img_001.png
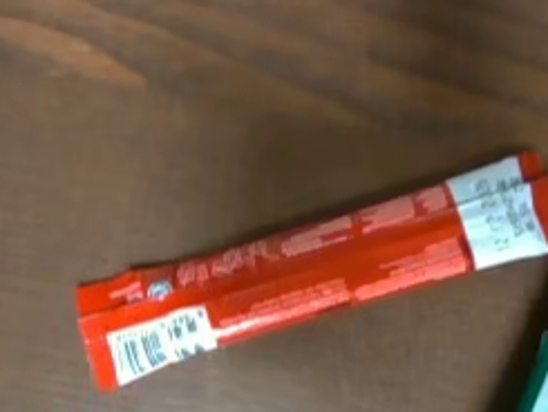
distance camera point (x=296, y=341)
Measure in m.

0.231

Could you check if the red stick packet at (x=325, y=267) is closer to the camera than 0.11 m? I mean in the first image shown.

no

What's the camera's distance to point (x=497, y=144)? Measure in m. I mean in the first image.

0.239

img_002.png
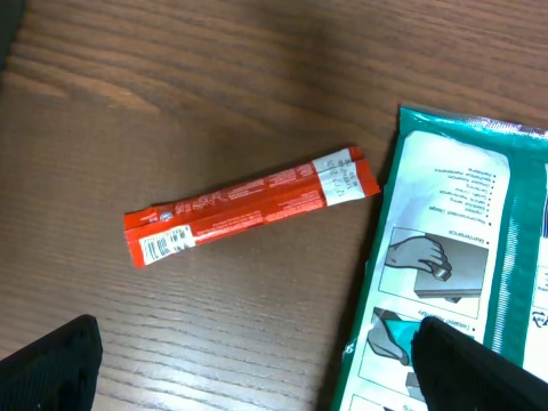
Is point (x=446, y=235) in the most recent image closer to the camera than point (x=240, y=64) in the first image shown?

yes

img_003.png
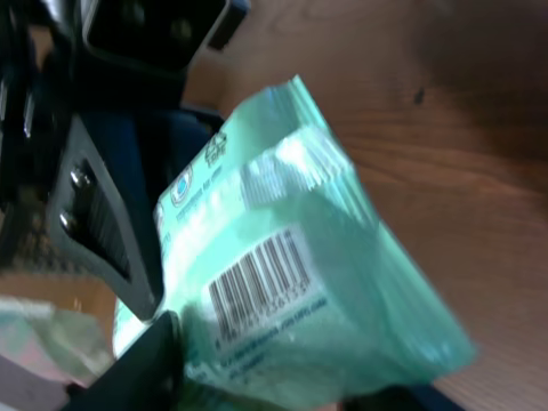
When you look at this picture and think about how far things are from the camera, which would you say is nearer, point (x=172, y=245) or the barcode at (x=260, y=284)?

barcode at (x=260, y=284)

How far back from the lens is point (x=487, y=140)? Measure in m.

0.277

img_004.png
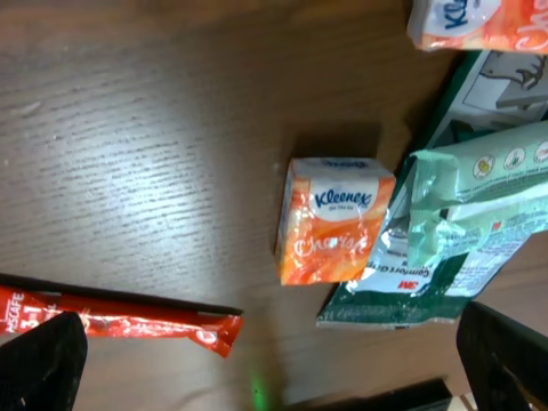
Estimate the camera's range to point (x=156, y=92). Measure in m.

0.162

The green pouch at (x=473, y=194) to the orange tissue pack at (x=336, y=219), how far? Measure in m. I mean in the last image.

0.073

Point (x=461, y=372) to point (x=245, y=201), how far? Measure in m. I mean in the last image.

0.355

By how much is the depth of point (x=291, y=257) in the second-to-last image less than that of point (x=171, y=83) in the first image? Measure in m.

0.179

